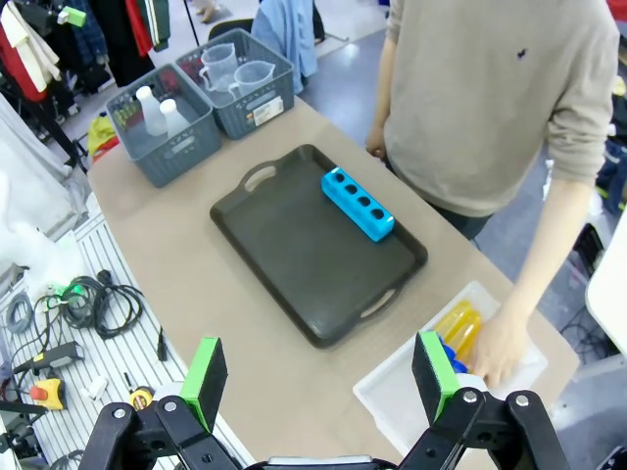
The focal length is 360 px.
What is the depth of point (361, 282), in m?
0.676
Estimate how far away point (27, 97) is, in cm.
132.7
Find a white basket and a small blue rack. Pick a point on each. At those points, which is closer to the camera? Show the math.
White basket: pixel (388, 394), depth ≈ 58.7 cm
Small blue rack: pixel (349, 196), depth ≈ 69.4 cm
Comparison: 58.7 < 69.4
Closer: white basket
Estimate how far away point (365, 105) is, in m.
2.125
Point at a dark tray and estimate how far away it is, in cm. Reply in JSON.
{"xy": [329, 276], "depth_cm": 68.5}
